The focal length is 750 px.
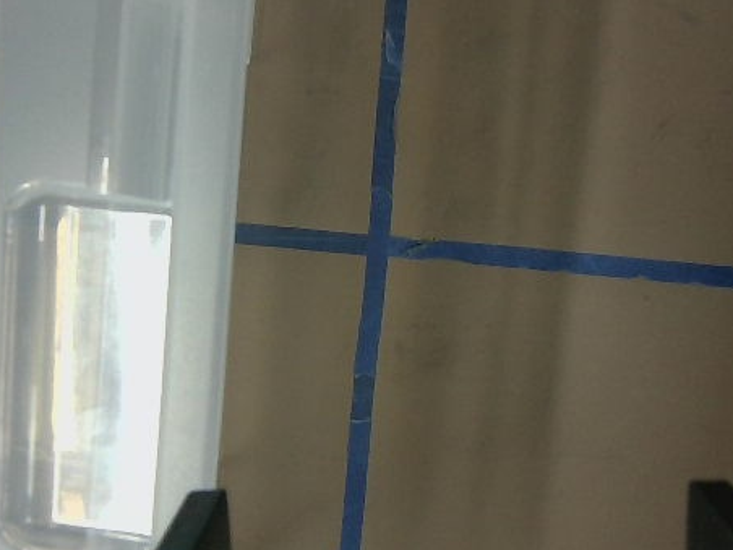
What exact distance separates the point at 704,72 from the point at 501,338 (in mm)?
151

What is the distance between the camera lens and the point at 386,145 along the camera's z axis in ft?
1.12

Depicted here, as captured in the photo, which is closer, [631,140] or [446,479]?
[631,140]

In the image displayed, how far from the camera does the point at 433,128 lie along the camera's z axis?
340 mm

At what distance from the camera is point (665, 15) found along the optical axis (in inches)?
12.79

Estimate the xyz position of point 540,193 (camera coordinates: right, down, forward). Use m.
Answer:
(0.080, -0.037, 0.341)

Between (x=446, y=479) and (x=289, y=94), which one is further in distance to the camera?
(x=446, y=479)

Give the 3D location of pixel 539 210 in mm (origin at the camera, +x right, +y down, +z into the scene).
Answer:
(79, -30, 342)

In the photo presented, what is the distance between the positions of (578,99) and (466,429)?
0.16 meters

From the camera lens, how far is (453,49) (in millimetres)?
333

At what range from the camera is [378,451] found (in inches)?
14.38

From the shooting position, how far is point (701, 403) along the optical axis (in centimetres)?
35.1

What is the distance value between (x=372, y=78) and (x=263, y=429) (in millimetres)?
173

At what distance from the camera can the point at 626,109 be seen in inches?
13.09

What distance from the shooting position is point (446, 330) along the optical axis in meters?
0.35

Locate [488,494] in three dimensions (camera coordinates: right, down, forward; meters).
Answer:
(0.059, 0.104, 0.365)

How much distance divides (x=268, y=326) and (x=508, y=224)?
4.80 inches

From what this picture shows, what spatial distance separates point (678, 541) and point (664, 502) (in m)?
0.02

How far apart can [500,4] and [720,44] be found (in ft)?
0.33

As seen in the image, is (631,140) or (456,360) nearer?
(631,140)

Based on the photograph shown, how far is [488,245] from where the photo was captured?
1.137 feet
